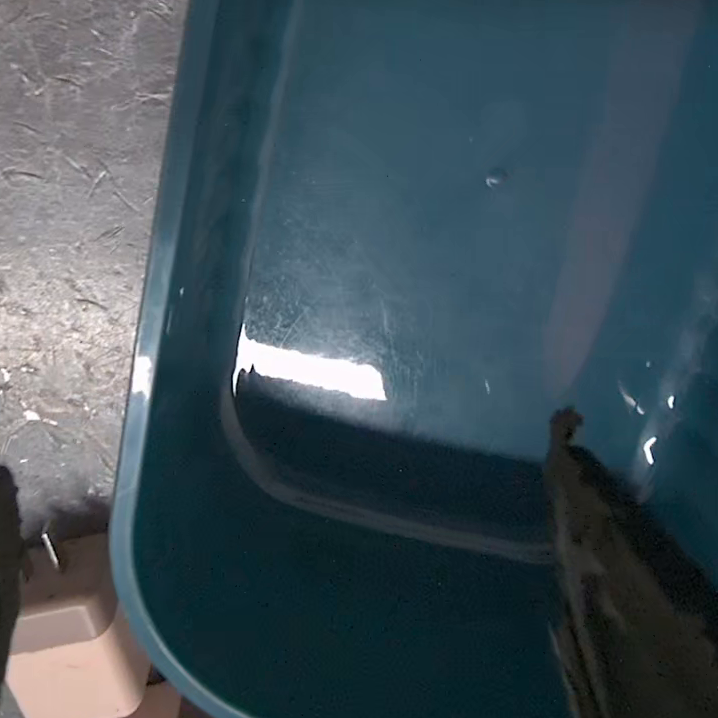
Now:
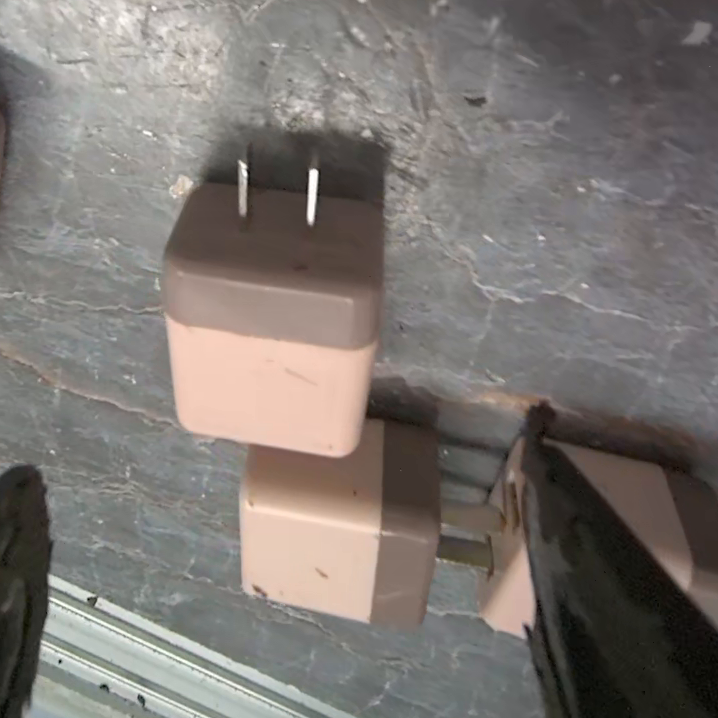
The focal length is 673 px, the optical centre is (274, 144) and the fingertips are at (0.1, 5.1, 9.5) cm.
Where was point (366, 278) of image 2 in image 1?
[91, 590]
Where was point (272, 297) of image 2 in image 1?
[38, 622]
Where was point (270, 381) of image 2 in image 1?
[62, 677]
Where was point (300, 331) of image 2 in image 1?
[62, 636]
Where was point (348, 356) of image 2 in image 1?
[95, 643]
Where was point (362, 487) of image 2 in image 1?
out of view
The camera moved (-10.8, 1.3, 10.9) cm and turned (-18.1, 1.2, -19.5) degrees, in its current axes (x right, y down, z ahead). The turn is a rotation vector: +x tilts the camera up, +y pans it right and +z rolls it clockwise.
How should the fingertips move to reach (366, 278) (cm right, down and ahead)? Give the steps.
In image 1: (91, 590)
Lens distortion: small
With the camera's turn undone = (91, 590) rotated by (18.1, -1.2, 19.5) degrees = (10, 261)
Parallax in x = 10 - 366 = -356 px
Pixels from centre = 10 - 274 = -264 px
Depth = (focal length * move right - pixels from centre * move ahead) / parallax = (673 * (-10.8) - (-264) * 10.9) / (-356) = (-7268.4 - (-2877.6)) / (-356) = -4390.8 / (-356) = 12.3 cm
Right of the camera ≈ 1.7 cm
Down from the camera ≈ 2.3 cm
Offset = (right, down, depth) - fingertips = (1.7, 2.3, 12.3) - (0.1, 5.1, 9.5) = (1.6, -2.8, 2.8) cm
Would closing now pinch that exact spot? no
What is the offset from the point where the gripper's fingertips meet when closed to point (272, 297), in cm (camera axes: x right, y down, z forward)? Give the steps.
In image 1: (38, 622)
Lens distortion: small
With the camera's turn undone = (38, 622) rotated by (18.1, -1.2, 19.5) degrees = (-41, 270)
Parallax in x = -41 - 272 = -313 px
Pixels from centre = -41 - 274 = -315 px
Depth = (focal length * move right - pixels from centre * move ahead) / parallax = (673 * (-10.8) - (-315) * 10.9) / (-313) = (-7268.4 - (-3433.5)) / (-313) = -3834.9 / (-313) = 12.3 cm
Right of the camera ≈ 0.0 cm
Down from the camera ≈ 2.6 cm
Offset = (right, down, depth) - fingertips = (0.0, 2.6, 12.3) - (0.1, 5.1, 9.5) = (-0.1, -2.5, 2.8) cm
Would closing now pinch that exact spot? no
